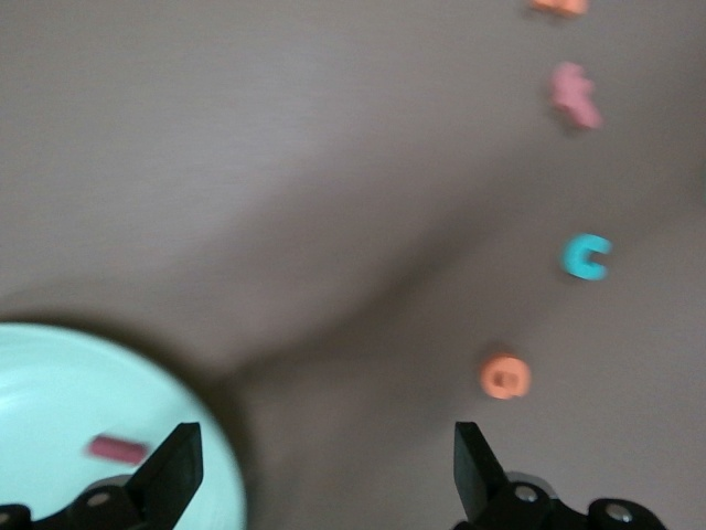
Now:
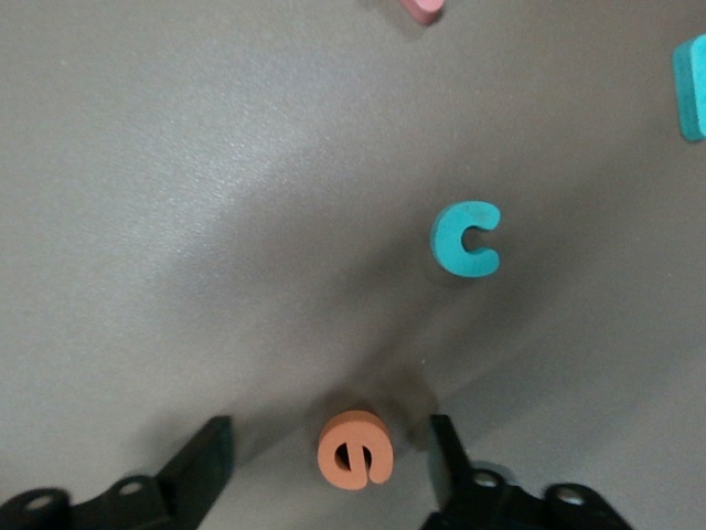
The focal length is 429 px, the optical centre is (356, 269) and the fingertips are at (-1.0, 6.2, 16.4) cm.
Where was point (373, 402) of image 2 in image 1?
[517, 349]
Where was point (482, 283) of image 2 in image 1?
[588, 282]
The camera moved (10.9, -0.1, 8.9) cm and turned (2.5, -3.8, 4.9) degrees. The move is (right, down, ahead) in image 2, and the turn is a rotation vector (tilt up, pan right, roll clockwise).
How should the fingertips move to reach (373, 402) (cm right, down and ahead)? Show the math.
Match in image 1: (517, 349)
Lens distortion: small
With the camera's turn undone = (517, 349) rotated by (-2.5, 3.8, -4.9) degrees = (559, 355)
Shift in x = 559 - 373 = 186 px
Pixels from centre = 559 - 356 = 203 px
Depth = (focal length · move right - pixels from centre · move ahead) / shift = (429 · 10.9 - 203 · 8.9) / 186 = (4676.1 - 1806.7) / 186 = 2869.4 / 186 = 15.4 cm
Right of the camera = (x - centre x) · depth / focal length = (373 - 356) · 15.4 / 429 = 0.6 cm
Down from the camera = (y - centre y) · depth / focal length = (402 - 269) · 15.4 / 429 = 4.8 cm
Offset = (right, down, depth) - fingertips = (0.6, 4.8, 15.4) - (-1.0, 6.2, 16.4) = (1.6, -1.4, -1.0) cm
Would the fingertips close on that exact spot? maybe
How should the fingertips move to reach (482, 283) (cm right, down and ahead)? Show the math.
Match in image 1: (588, 282)
Lens distortion: small
With the camera's turn undone = (588, 282) rotated by (-2.5, 3.8, -4.9) degrees = (628, 280)
Shift in x = 628 - 482 = 146 px
Pixels from centre = 628 - 356 = 272 px
Depth = (focal length · move right - pixels from centre · move ahead) / shift = (429 · 10.9 - 272 · 8.9) / 146 = (4676.1 - 2420.8) / 146 = 2255.3 / 146 = 15.4 cm
Right of the camera = (x - centre x) · depth / focal length = (482 - 356) · 15.4 / 429 = 4.5 cm
Down from the camera = (y - centre y) · depth / focal length = (283 - 269) · 15.4 / 429 = 0.5 cm
Offset = (right, down, depth) - fingertips = (4.5, 0.5, 15.4) - (-1.0, 6.2, 16.4) = (5.5, -5.7, -1.0) cm
Would the fingertips close on that exact spot? no
